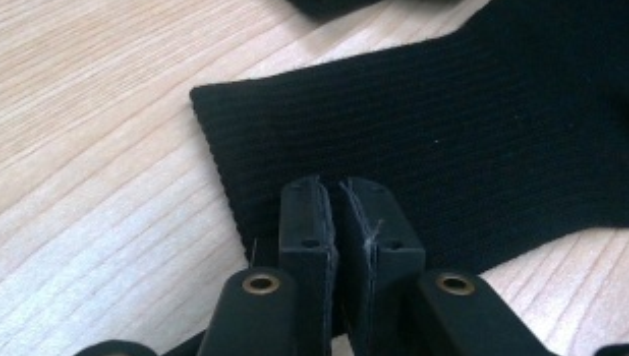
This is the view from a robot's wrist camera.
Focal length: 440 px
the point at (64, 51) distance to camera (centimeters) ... 13.2
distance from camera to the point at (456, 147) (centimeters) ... 10.9
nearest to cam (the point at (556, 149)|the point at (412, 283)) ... point at (412, 283)
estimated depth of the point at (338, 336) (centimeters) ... 9.0
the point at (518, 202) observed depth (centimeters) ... 10.4
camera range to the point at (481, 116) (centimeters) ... 11.6
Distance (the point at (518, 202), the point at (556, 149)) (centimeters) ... 2.1
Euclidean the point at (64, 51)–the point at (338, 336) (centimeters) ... 11.7
